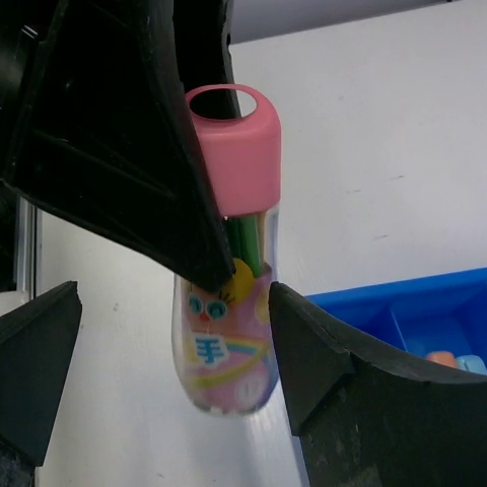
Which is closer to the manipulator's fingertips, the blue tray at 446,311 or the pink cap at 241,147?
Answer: pink cap
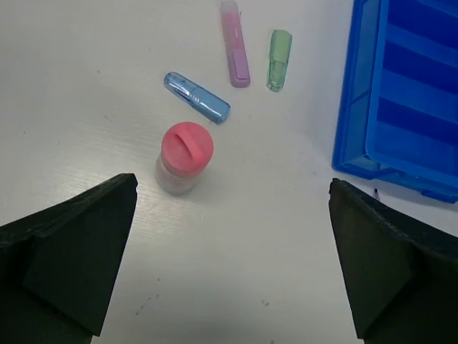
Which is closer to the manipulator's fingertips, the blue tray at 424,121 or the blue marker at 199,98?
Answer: blue marker
